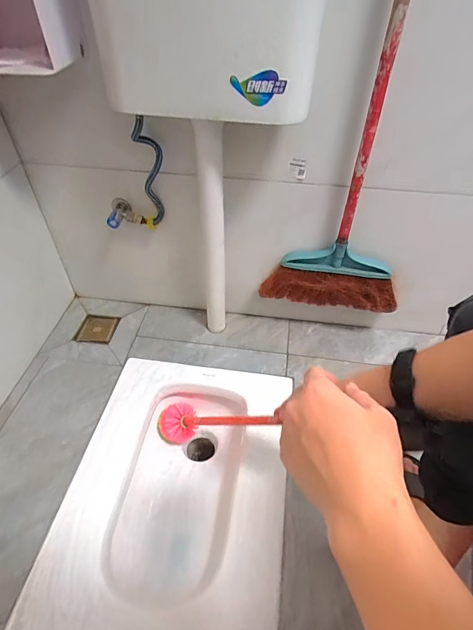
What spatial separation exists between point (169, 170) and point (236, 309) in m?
0.41

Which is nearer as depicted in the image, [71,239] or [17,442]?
[17,442]

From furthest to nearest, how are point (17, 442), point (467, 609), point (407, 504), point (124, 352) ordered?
point (124, 352) > point (17, 442) > point (407, 504) > point (467, 609)

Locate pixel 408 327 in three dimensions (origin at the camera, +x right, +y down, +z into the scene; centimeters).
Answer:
(46.0, 3.4, 97.1)

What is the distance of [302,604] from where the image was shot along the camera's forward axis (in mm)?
569

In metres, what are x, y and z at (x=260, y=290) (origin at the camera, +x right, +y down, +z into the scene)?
(0.060, -0.059, 0.895)

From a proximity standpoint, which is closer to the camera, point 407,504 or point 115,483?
point 407,504

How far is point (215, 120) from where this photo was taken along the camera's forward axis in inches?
22.55

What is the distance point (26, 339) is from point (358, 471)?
2.937 feet

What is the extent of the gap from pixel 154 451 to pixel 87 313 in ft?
1.39

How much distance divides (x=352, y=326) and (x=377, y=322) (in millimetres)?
64

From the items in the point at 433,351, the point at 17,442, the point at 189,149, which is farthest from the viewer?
the point at 17,442

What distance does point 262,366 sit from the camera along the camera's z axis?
0.90 m

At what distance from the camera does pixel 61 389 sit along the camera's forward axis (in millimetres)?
861

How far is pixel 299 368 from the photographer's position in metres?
0.89

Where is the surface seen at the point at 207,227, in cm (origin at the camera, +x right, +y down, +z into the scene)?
(-6.7, -20.2, 84.3)

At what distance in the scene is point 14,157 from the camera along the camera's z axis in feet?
2.57

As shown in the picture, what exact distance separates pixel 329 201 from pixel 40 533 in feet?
2.77

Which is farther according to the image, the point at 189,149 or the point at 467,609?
the point at 189,149

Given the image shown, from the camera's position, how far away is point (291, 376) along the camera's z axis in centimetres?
88.3

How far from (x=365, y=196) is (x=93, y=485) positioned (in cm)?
79.0

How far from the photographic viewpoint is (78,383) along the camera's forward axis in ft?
2.85

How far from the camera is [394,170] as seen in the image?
2.279 feet
